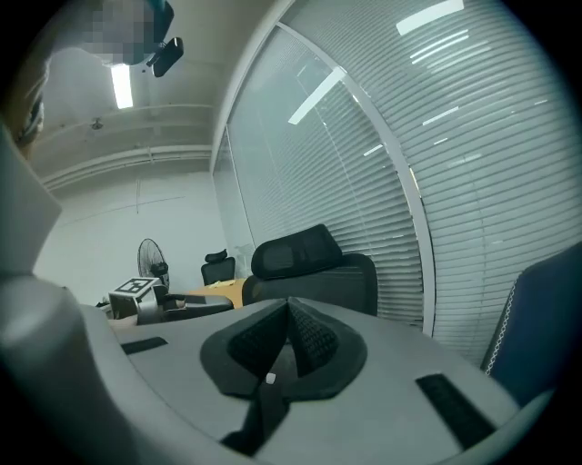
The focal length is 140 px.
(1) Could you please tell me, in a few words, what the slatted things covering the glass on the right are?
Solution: Window blinds
(2) How far does the camera sit from the chair @ <314, 263>?
Solution: 46.7 cm
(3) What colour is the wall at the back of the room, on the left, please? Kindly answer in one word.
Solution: White
(4) How far does the spot at pixel <195, 116> lie from the point of view of this shot?
Solution: 160.7 cm
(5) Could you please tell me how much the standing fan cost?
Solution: I'm sorry, but the photo can't show how much the fan cost.
